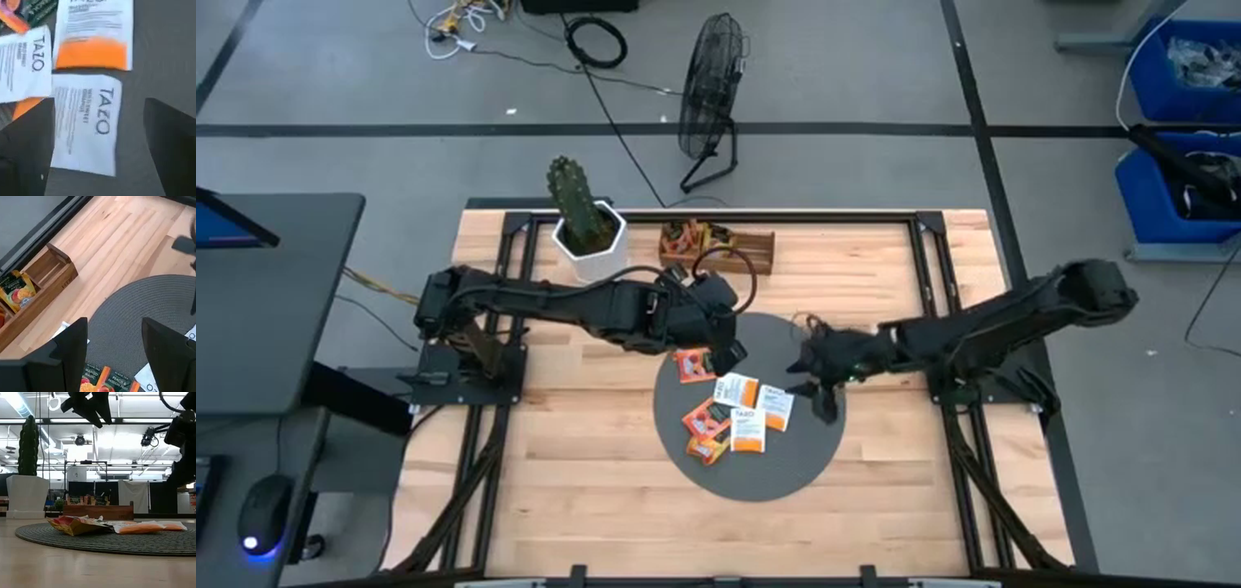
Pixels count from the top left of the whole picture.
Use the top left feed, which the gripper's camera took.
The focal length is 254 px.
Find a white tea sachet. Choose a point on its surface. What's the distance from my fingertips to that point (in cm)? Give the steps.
Where the fingertips would meet: at (102, 108), depth ≈ 10.9 cm
White tea sachet: at (84, 122), depth ≈ 17.8 cm
Forward = object depth - fingertip depth = 17.8 - 10.9 = 6.9 cm
Right of the fingertips ≈ -0.7 cm
Down from the fingertips ≈ 2.1 cm
Total distance = √(forward² + right² + down²) = √(6.9² + (-0.7)² + 2.1²) = 7.2 cm
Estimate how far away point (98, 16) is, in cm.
21.3
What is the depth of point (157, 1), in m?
0.213
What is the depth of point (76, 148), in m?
0.171
